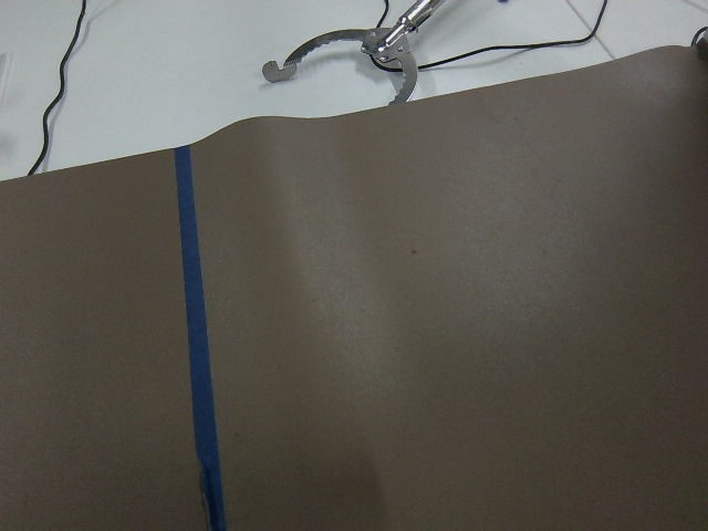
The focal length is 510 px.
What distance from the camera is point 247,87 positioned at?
0.520 metres

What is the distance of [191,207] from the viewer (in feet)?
1.007

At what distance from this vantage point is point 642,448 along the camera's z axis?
0.741 ft

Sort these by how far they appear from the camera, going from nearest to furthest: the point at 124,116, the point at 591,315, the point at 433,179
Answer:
1. the point at 591,315
2. the point at 433,179
3. the point at 124,116

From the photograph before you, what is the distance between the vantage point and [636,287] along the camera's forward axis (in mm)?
268

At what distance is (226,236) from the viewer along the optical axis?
0.967ft

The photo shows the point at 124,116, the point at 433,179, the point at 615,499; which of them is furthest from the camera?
the point at 124,116

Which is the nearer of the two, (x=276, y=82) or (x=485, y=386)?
(x=485, y=386)

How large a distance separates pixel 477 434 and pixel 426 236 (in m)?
0.110

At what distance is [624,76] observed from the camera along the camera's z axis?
0.350 m

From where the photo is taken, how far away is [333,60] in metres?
0.536

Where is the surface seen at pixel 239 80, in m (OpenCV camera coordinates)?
(-0.118, -0.193, 0.526)

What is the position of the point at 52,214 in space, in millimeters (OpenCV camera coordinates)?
(-182, -33, 309)

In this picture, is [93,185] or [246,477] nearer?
[246,477]

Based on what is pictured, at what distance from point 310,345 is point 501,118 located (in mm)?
196

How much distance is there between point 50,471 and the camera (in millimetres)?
231

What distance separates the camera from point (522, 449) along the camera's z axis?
228 mm

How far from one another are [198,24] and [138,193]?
350 mm

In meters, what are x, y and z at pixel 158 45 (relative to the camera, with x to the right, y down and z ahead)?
(-0.213, -0.243, 0.560)

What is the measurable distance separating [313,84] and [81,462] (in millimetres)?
404

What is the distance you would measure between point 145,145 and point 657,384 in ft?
1.477

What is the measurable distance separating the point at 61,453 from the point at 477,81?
467mm
